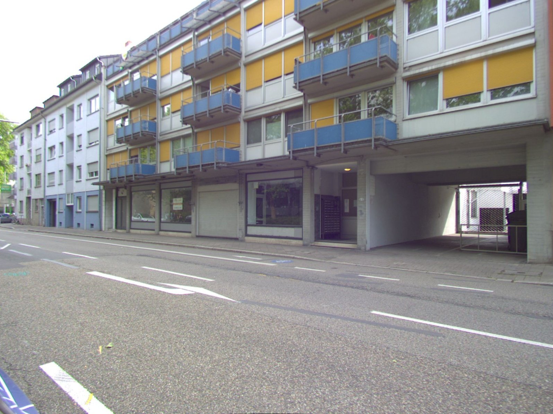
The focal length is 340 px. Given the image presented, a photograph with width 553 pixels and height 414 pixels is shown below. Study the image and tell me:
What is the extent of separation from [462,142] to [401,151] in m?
1.90

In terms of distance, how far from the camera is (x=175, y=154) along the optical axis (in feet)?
61.1

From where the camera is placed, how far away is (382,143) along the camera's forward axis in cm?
1124

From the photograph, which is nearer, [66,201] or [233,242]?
[233,242]

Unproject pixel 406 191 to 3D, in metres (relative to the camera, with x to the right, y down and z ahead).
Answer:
(6.14, -0.69, 16.36)

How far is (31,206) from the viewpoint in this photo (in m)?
41.1

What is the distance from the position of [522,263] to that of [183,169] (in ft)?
49.0

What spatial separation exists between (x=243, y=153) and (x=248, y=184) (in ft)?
4.93

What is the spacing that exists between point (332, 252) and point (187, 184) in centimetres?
1097

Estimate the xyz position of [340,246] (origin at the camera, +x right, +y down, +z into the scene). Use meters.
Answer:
(2.59, 1.56, 13.93)

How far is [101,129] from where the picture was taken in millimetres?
28131

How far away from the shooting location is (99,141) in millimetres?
28411

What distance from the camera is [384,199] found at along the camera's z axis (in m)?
14.4

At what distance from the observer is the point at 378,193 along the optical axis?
45.9 feet

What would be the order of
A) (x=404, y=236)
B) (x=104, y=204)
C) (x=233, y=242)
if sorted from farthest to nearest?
(x=104, y=204) > (x=233, y=242) > (x=404, y=236)

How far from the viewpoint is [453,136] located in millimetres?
10188

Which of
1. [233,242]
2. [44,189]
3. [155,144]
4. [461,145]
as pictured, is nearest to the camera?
[461,145]

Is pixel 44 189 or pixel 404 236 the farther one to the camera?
pixel 44 189

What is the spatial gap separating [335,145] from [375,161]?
2024mm

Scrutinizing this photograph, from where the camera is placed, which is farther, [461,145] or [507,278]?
[461,145]

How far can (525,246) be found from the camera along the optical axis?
461 inches

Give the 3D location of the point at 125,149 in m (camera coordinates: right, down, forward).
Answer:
(-11.15, -4.14, 25.33)

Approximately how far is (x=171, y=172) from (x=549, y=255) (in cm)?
1729
